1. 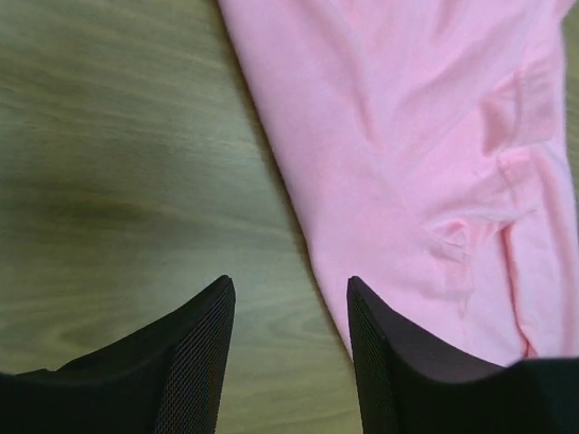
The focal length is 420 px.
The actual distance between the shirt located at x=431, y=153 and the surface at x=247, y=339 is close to 15.2 cm.
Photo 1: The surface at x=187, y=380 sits 9.1 cm from the camera.
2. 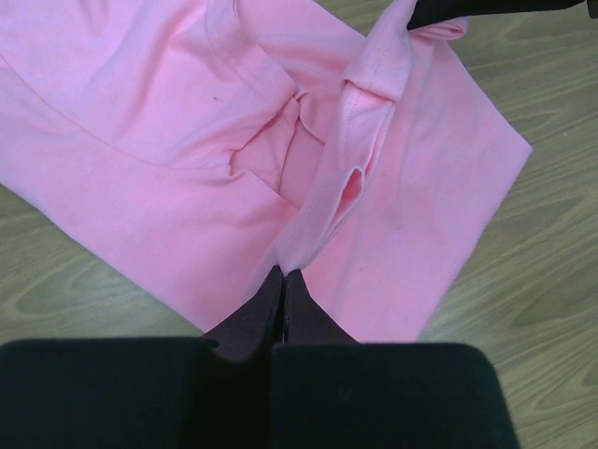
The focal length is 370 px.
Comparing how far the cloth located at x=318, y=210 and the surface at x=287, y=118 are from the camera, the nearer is the cloth located at x=318, y=210.
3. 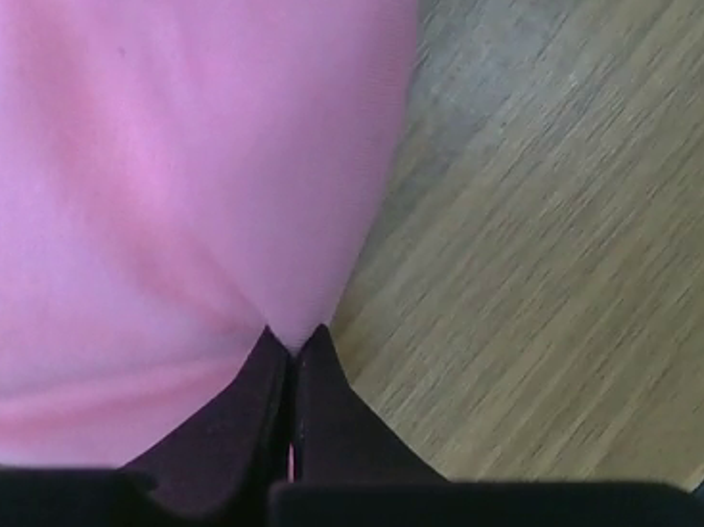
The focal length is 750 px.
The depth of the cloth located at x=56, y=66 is 14.8 cm.
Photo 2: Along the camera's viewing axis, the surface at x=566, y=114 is 30.2 cm out.
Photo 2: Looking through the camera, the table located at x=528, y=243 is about 28.8 cm away.
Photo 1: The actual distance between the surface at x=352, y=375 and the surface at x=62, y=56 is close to 23.2 cm.
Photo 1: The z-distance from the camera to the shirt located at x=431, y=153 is 24.7 cm.
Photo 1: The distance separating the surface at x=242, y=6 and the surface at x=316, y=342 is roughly 17.8 cm.
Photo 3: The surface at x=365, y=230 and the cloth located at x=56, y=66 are 7.3 cm apart.
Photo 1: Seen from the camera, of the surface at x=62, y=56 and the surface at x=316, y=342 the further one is the surface at x=316, y=342.
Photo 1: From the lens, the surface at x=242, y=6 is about 17.3 cm away.
